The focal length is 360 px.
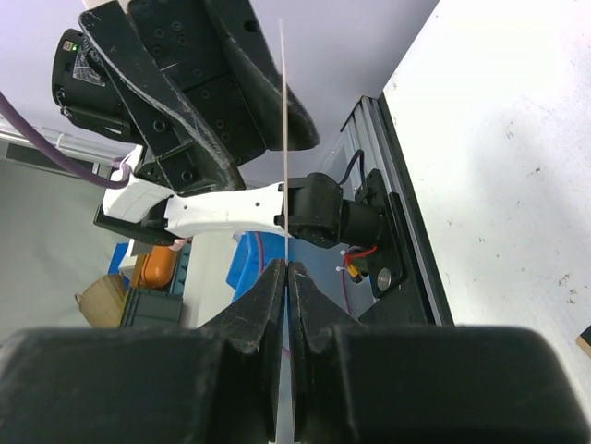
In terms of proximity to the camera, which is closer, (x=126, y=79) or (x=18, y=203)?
(x=126, y=79)

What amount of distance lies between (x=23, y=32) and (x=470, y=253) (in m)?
0.74

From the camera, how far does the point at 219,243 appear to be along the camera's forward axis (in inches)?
111.97

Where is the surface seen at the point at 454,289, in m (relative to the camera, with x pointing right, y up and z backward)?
(0.168, -0.071, -0.376)

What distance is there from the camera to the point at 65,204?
2.81m

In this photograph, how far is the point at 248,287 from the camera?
0.81 metres

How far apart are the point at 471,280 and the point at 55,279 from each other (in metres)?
3.01

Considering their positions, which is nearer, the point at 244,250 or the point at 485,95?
the point at 485,95

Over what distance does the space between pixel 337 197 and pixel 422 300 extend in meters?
0.17

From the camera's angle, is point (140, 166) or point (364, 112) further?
point (364, 112)

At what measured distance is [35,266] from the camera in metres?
2.62

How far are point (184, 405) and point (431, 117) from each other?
0.51 meters

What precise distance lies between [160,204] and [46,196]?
280.2 centimetres

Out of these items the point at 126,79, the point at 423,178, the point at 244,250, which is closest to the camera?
the point at 126,79

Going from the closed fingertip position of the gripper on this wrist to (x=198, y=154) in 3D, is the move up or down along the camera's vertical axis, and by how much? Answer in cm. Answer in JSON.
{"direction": "up", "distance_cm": 5.0}

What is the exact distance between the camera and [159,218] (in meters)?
0.55

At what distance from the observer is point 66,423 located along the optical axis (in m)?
0.03

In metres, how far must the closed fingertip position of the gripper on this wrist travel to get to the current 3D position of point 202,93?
0.12

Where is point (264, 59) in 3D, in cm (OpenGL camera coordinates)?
(-1.4, 7.6, -17.1)

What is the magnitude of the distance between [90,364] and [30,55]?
782 millimetres

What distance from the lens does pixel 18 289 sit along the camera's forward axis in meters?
2.55

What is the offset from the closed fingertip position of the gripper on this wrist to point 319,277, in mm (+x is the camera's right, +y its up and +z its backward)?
(55, -93, -563)

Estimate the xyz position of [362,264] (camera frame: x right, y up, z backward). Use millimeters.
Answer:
(103, -64, -542)

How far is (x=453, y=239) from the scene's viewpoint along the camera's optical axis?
39.3cm

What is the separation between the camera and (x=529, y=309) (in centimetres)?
29.3

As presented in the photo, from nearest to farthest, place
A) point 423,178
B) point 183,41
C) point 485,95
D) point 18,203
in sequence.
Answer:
point 183,41
point 485,95
point 423,178
point 18,203

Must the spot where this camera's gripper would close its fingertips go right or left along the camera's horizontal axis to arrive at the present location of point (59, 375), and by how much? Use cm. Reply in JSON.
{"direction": "left", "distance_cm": 1.7}
